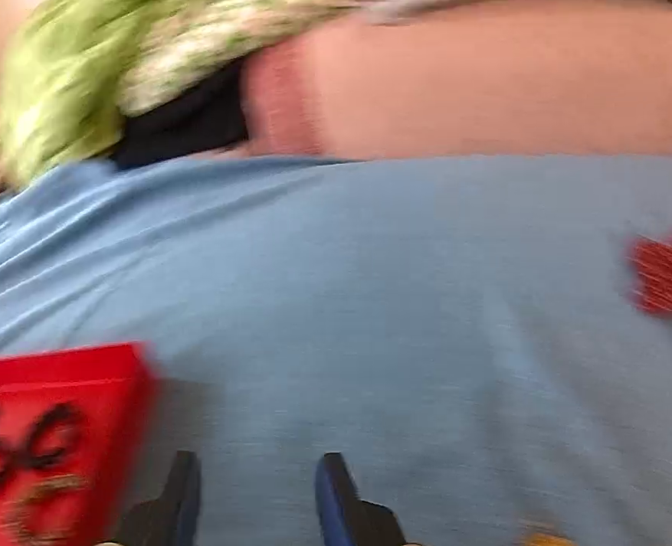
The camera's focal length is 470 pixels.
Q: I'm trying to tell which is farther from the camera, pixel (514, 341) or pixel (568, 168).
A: pixel (568, 168)
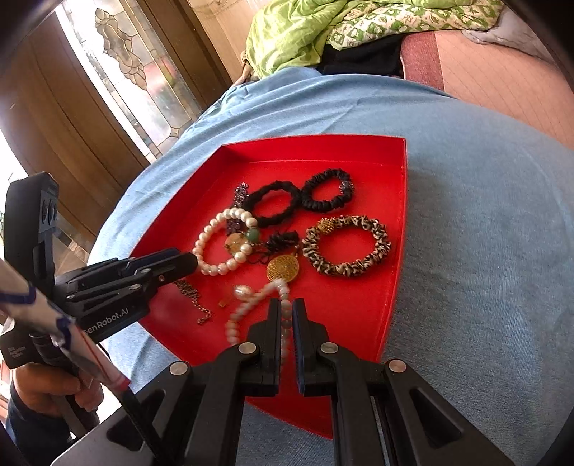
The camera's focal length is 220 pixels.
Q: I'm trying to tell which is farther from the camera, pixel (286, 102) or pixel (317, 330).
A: pixel (286, 102)
